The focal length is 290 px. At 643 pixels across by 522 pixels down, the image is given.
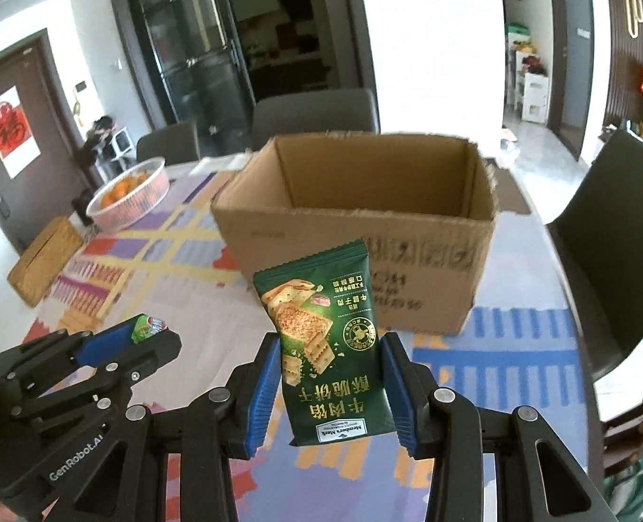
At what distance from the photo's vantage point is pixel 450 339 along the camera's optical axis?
0.859 ft

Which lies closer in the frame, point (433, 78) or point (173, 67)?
point (433, 78)

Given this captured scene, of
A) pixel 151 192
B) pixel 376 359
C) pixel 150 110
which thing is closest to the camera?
pixel 376 359

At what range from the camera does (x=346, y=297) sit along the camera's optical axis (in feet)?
0.376

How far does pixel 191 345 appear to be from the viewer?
31.5cm

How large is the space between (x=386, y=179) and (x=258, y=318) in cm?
21.6

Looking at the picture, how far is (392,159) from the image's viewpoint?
0.972 feet

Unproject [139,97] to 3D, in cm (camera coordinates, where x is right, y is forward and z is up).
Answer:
(-124.9, 146.9, 111.2)

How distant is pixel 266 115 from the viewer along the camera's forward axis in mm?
758

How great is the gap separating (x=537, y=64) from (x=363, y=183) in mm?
3591

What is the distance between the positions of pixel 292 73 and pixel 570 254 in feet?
11.049

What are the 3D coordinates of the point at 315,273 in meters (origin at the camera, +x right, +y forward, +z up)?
(-0.002, 0.120, -0.005)

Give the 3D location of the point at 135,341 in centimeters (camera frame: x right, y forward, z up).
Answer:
(-10.7, 13.8, -4.6)

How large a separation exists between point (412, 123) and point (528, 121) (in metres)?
2.474

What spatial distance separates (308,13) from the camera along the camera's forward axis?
2.510 metres

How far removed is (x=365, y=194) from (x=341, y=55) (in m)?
1.309

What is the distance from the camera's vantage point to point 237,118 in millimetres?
1610

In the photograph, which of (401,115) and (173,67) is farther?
(173,67)

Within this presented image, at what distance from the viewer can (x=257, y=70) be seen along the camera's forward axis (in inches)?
115.97

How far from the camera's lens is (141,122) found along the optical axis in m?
1.620

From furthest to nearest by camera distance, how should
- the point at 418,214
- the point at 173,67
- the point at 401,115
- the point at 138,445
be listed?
the point at 173,67
the point at 401,115
the point at 418,214
the point at 138,445

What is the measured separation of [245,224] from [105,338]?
0.142 meters

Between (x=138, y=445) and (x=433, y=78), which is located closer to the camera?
(x=138, y=445)
